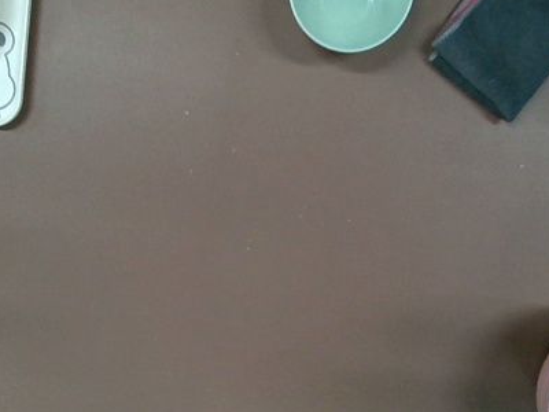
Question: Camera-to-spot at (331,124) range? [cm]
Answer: Approximately 59.2 cm

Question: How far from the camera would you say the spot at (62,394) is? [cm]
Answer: Approximately 62.4 cm

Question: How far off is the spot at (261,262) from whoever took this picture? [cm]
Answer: Approximately 60.7 cm

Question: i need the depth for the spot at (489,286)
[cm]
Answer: Approximately 60.6 cm

